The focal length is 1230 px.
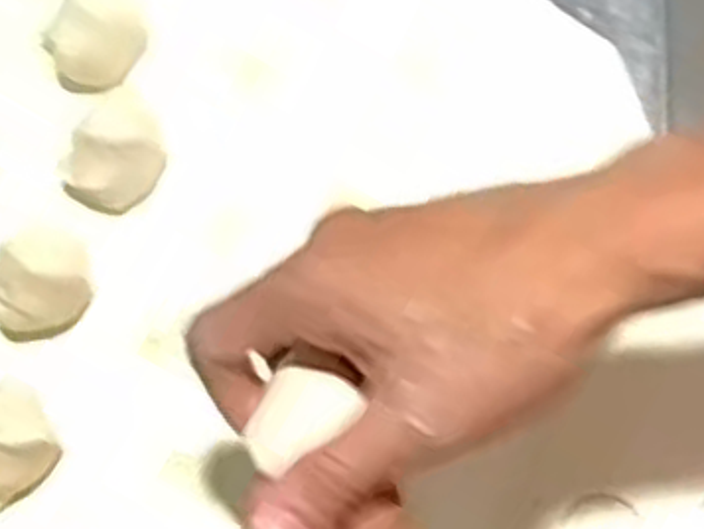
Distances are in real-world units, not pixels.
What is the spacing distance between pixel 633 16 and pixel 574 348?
0.306m

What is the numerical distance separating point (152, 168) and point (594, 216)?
0.252 metres

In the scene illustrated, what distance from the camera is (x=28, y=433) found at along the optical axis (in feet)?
1.676

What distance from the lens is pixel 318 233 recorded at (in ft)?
1.278

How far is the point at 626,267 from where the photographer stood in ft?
1.138

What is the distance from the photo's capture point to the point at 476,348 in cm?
34.9

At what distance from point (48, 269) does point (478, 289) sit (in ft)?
0.786

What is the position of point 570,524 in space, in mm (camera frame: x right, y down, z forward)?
(95, 113, 533)

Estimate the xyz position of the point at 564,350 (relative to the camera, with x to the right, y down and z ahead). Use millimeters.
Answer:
(60, 24, 347)

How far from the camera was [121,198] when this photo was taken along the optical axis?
553mm

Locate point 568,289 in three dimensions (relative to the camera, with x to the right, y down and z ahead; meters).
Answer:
(0.061, 0.007, 0.349)

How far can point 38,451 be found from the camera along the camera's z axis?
513mm

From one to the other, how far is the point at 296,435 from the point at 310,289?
0.156ft

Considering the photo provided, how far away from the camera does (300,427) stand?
1.263 ft

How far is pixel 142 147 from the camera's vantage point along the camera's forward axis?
0.546 metres

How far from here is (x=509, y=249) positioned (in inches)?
14.09
